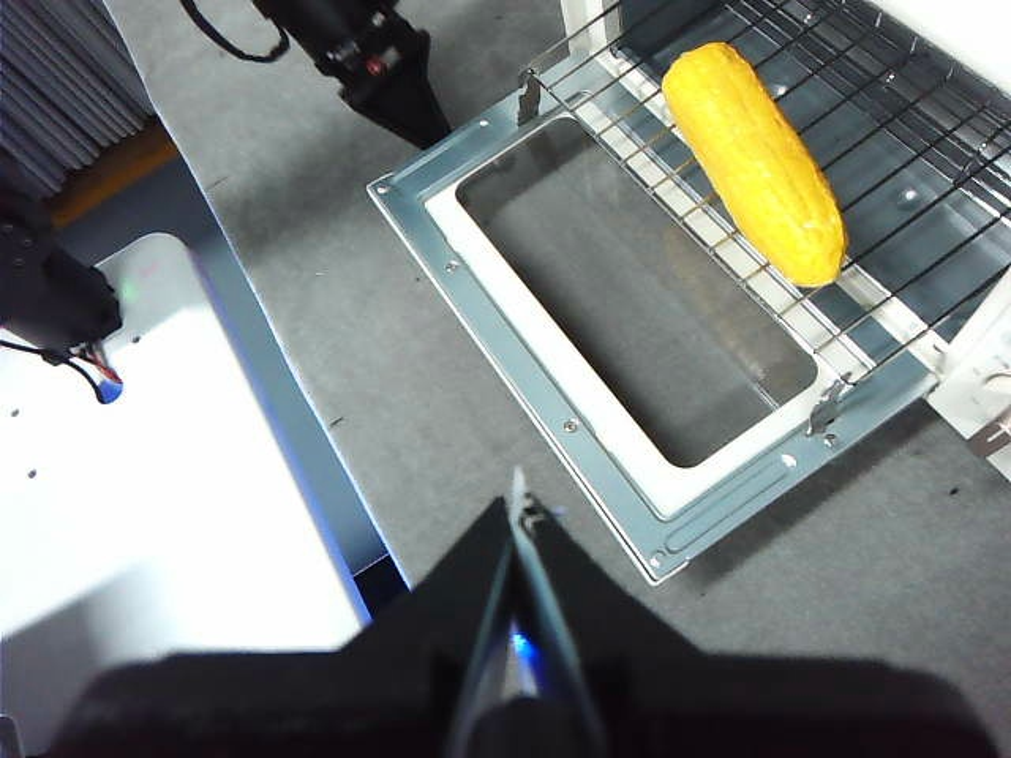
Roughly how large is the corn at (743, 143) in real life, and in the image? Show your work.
True size ~ 12.4 cm
Edge pixels: (685, 52), (831, 280)
Apparent size = sqrt((831 - 685)**2 + (280 - 52)**2) = 271 px
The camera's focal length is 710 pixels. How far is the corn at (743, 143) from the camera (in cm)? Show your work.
Depth = focal length * true size / apparent size = 710 * 12.4 / 271 = 32.5 cm
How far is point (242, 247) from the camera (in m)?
0.49
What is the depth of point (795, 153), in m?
0.31
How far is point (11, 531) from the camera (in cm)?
44.6
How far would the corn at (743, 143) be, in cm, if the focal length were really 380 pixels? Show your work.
Depth = focal length * true size / apparent size = 380 * 12.4 / 271 = 17.4 cm
